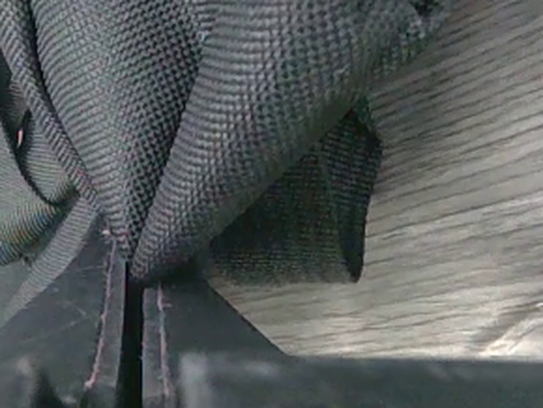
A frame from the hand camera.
**What depth does the camera see the point at x=354, y=337 at? Report lengths in centimeters.**
approx. 17.9 cm

**What's the camera depth reading for the point at x=302, y=15? Report lengths in centimeters.**
approx. 8.6 cm

**the point at x=94, y=307 or the point at x=467, y=141 nearer to camera**
the point at x=94, y=307

**Tell me how far into the scene the point at x=81, y=277 sits, measured from the camera. Report lengths in centimeters.**
approx. 10.5 cm

**What depth would a depth sensor at the camera report for the point at x=14, y=218? Report lengths in centimeters.**
approx. 21.7 cm

**Depth estimate for the point at x=118, y=73, please. Report lengths in centimeters.**
approx. 10.4 cm

**Can you estimate how far the point at x=81, y=277 is from the point at x=354, y=337? Report lengths in centimeters.**
approx. 8.9 cm

